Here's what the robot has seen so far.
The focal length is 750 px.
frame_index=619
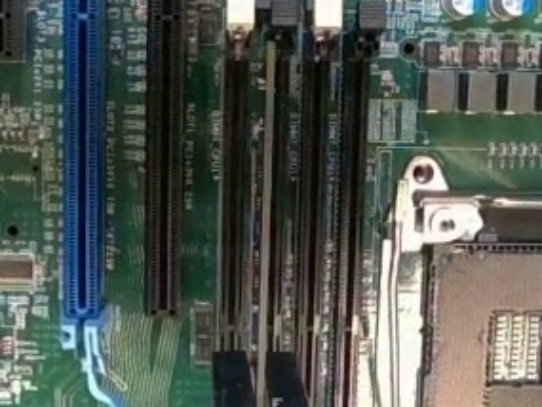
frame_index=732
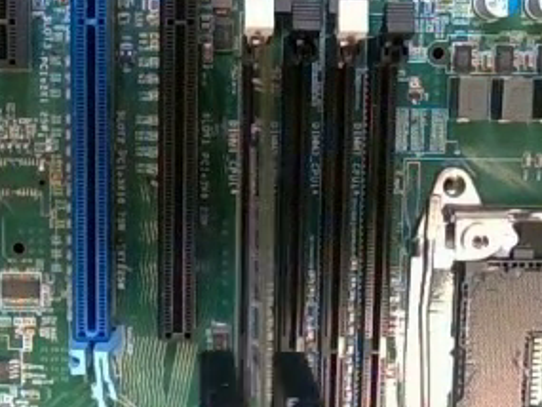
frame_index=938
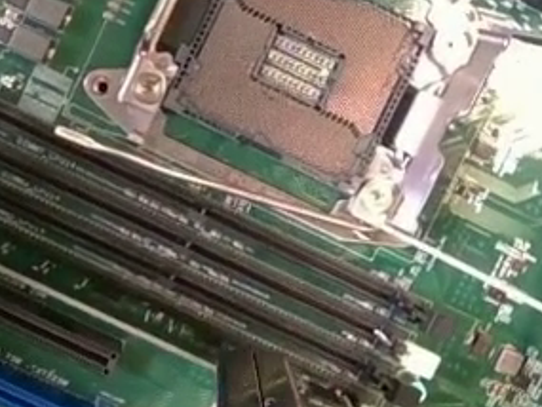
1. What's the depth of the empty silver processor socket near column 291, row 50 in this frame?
Estimated at 0.210 m.
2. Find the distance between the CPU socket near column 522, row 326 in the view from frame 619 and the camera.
0.212 m.
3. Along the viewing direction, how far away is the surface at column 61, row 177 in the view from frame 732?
It's about 0.183 m away.
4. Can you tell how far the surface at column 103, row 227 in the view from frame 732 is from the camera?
It's about 0.177 m away.
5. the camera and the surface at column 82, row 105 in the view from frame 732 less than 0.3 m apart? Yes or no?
Yes
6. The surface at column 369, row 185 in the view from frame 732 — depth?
Looks like 0.187 m.
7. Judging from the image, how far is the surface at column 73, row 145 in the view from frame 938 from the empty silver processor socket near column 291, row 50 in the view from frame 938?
Somewhere around 0.066 m.
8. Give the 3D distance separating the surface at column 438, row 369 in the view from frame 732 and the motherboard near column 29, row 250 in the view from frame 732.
Looks like 0.108 m.
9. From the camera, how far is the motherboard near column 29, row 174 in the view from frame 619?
Maybe 0.192 m.
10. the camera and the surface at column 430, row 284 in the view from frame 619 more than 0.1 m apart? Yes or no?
Yes
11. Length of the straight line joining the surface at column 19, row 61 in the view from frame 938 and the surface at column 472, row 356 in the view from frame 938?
Around 0.154 m, point to point.
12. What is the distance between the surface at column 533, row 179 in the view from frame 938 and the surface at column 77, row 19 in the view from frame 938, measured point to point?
roughly 0.137 m
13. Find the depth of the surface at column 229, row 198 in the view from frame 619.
0.197 m or so.
